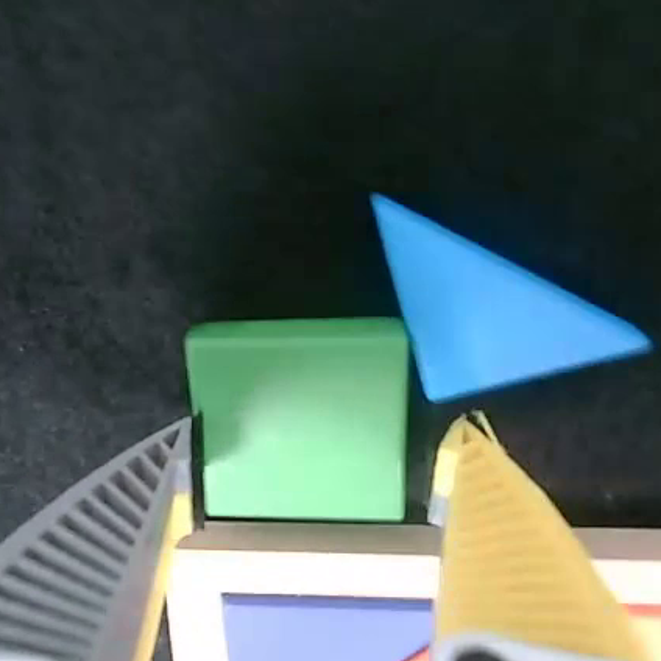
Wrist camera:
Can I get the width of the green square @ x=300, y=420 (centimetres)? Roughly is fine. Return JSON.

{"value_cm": 3}

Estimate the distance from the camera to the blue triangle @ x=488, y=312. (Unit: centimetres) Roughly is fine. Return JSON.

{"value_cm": 11}

